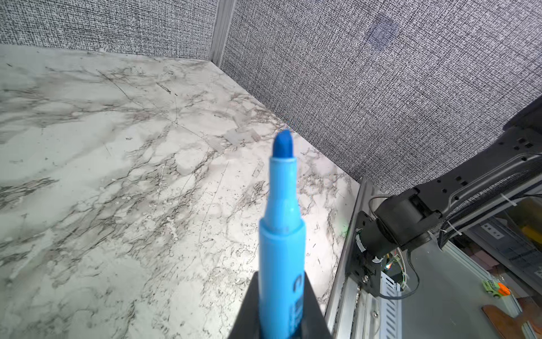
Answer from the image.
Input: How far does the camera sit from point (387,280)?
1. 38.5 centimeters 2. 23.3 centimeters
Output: 1
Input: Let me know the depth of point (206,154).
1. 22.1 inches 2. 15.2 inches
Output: 2
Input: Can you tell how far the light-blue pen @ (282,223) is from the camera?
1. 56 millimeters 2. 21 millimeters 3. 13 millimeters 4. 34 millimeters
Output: 1
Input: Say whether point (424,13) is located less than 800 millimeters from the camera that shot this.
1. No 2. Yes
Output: 2
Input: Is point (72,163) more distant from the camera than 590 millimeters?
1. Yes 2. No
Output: 2
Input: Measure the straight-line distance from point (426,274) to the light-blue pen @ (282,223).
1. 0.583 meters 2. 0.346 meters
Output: 1
